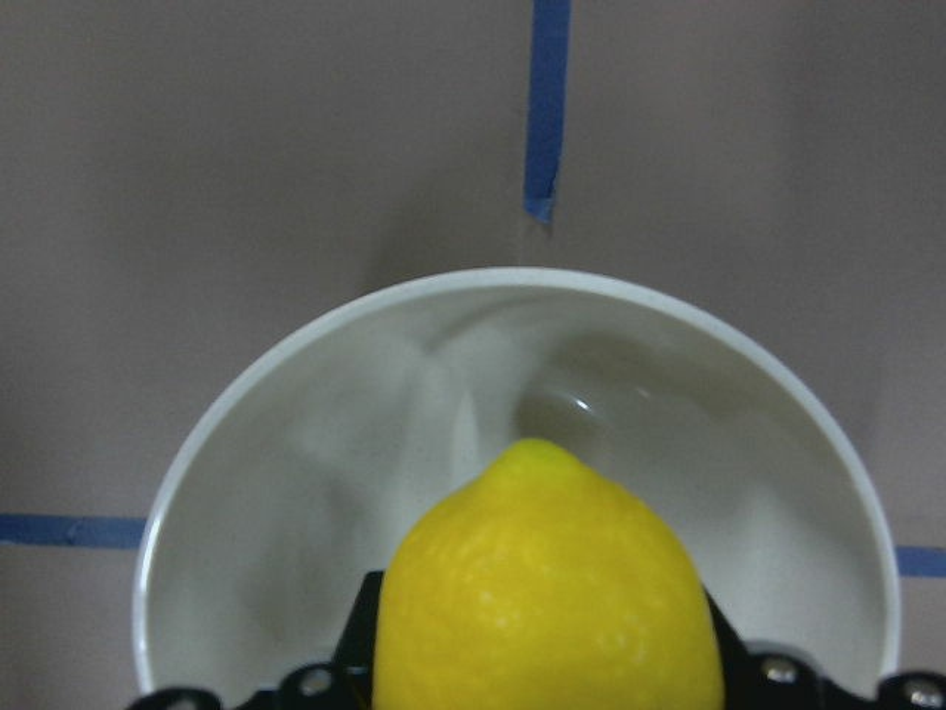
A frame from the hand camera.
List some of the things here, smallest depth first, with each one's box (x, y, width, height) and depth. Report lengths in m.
1. blue tape: [523, 0, 48, 223]; 0.179 m
2. blue tape: [0, 515, 145, 35]; 0.207 m

